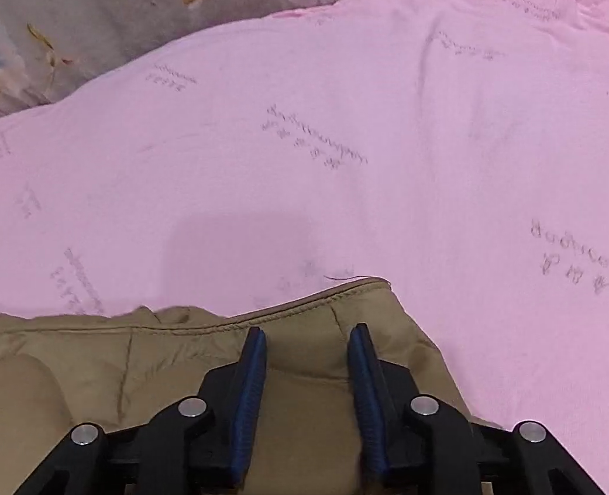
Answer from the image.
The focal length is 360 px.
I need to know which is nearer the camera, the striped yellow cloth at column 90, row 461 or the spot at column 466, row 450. This photo doesn't show any striped yellow cloth.
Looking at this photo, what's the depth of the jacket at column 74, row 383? 162 mm
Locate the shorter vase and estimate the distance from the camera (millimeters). I can't see the shorter vase here.
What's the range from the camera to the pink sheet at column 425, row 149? 236 mm
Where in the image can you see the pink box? I don't see any pink box in this image.
